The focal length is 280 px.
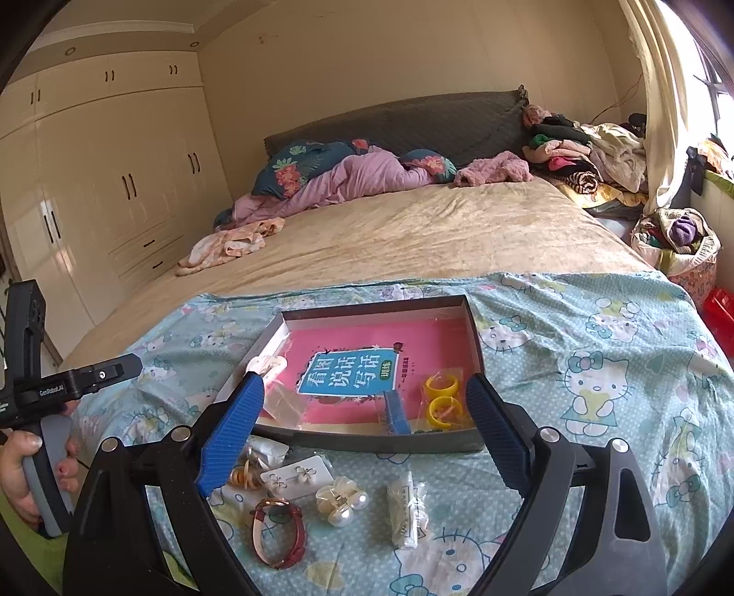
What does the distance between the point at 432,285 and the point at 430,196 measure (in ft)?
2.671

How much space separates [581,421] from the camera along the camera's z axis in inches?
7.67

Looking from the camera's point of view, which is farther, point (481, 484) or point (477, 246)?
point (477, 246)

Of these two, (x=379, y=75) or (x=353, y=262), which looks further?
(x=379, y=75)

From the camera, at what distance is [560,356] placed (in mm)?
261

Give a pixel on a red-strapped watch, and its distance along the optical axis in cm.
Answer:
(280, 532), 18.3 cm

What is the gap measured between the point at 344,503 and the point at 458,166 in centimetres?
196.7

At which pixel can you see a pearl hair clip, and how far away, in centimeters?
(342, 500), 19.2 centimeters

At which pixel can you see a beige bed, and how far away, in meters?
(413,229), 0.805 meters

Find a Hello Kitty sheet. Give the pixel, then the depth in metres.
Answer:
[597,367], 0.235 metres

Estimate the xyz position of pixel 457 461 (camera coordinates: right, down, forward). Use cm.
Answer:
(8.3, 14.5, 21.4)

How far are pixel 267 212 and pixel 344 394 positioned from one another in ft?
4.598

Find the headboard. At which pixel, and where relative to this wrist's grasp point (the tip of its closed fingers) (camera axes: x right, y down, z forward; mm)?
[397, 126], offset (237, -1296, 1611)

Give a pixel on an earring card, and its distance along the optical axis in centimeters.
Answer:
(298, 475), 21.6 centimeters

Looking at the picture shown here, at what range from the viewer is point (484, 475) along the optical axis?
19.3cm

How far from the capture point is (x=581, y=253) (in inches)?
19.06

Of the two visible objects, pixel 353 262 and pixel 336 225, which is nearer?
pixel 353 262

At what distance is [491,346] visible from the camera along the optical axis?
1.083 ft

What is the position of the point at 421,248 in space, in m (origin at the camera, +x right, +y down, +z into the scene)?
(0.138, -0.129, 0.672)

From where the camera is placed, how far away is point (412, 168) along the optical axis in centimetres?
143.0

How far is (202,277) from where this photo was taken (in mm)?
911

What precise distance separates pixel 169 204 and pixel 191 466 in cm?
268.1

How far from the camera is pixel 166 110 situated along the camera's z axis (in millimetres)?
1683
